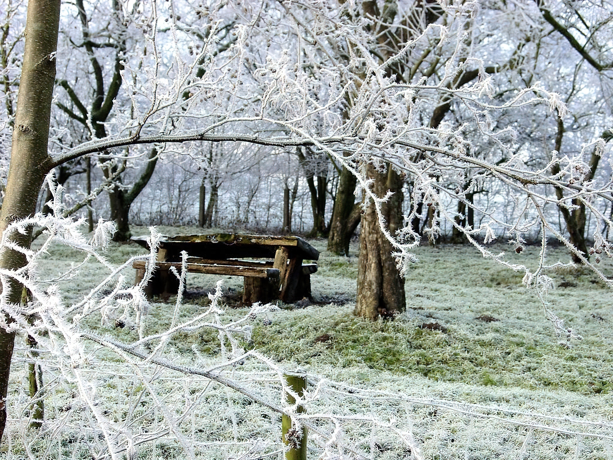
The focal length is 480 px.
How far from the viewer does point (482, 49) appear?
36.4 feet

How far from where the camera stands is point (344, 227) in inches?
515

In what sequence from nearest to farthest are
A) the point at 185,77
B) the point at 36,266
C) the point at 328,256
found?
1. the point at 36,266
2. the point at 185,77
3. the point at 328,256

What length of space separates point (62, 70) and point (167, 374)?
1344 centimetres

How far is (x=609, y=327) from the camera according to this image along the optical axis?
21.4 ft

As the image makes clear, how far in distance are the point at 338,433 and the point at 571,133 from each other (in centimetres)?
2142

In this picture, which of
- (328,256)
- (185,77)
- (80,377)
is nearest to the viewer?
(80,377)

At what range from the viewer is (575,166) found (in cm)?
178

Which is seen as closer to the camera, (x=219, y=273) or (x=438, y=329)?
(x=438, y=329)

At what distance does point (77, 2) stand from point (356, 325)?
11.8 m

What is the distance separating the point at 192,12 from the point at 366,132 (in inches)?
326

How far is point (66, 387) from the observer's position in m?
2.03

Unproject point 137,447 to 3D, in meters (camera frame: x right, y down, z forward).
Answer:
(-0.81, 1.04, 2.31)

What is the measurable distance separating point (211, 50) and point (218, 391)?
2.29 metres

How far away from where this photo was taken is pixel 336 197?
1409 cm

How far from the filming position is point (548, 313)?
1830 millimetres

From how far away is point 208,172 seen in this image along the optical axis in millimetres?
19062

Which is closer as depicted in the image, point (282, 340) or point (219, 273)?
point (282, 340)

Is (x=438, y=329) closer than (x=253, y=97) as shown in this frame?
No

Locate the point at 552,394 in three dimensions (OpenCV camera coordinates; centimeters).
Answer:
(201, 135, 393)

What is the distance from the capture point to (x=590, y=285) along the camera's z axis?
32.0 feet

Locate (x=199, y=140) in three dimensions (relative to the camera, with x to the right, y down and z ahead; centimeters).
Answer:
(-41, -34, 182)

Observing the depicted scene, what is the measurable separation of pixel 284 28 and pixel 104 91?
45.8 ft
